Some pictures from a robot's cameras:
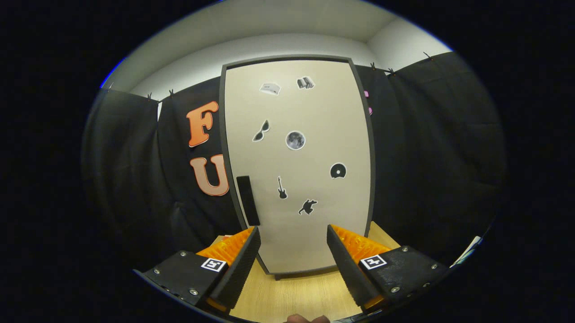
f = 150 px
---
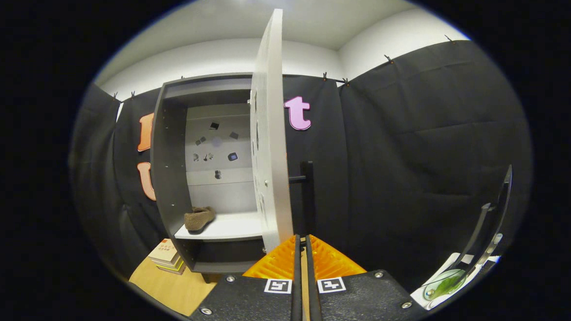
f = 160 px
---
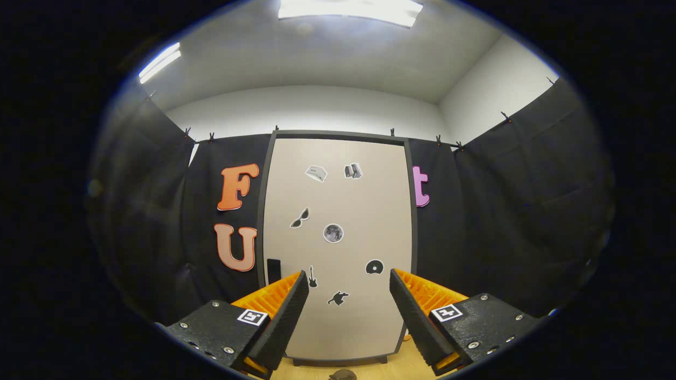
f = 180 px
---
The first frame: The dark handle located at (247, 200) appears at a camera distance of thirty-two centimetres.
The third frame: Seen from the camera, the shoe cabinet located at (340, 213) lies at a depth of thirty-nine centimetres.
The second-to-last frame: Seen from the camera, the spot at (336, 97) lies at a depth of ninety-eight centimetres.
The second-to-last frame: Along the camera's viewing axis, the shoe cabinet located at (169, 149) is fifty-one centimetres out.
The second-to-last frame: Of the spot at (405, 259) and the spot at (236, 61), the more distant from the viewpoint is the spot at (236, 61).
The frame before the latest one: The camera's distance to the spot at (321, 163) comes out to ninety-four centimetres.
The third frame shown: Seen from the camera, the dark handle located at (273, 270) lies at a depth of thirty-four centimetres.
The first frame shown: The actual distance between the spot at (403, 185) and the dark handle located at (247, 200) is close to one hundred ten centimetres.
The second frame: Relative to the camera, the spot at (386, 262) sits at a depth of seventy-one centimetres.
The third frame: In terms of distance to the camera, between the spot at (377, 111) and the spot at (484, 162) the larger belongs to the spot at (377, 111).
